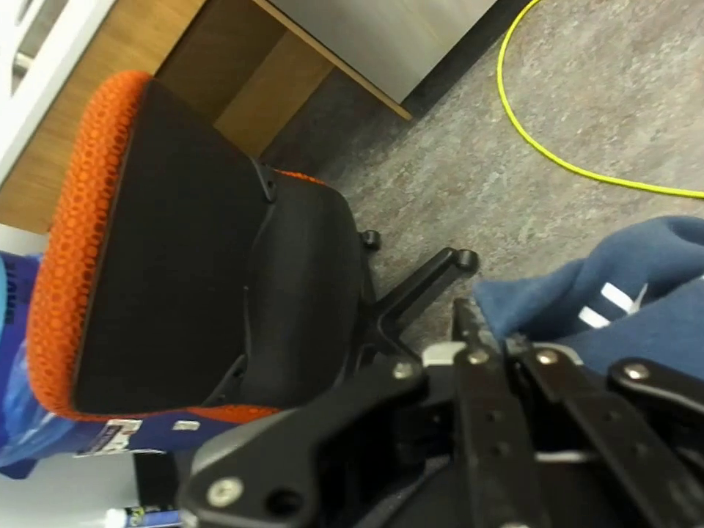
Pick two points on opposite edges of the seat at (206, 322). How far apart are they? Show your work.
True size ≈ 44.0 cm
Opposite edges: (158, 412), (289, 172)
Size in pixels = √((289 − 158)² + (412 − 172)²) = 273 px
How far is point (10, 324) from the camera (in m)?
1.164
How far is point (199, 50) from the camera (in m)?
1.397
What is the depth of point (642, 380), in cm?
11.6
